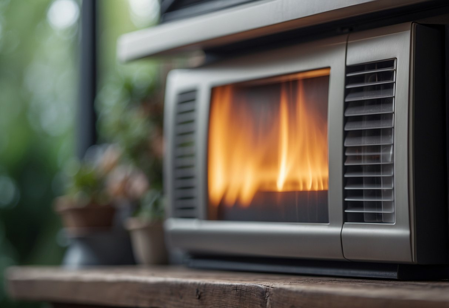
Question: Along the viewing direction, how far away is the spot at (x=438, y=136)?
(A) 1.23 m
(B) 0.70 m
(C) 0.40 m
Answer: A

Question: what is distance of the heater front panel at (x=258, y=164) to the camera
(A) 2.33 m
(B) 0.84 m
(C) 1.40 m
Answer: C

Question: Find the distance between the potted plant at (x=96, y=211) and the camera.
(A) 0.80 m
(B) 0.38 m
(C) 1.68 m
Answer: C

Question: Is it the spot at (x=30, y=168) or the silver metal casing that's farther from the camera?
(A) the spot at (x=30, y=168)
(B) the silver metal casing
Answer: A

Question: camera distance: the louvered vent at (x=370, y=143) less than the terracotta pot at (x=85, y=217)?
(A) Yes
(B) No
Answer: A

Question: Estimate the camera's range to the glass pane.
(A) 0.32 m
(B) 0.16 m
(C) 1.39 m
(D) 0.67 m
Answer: C

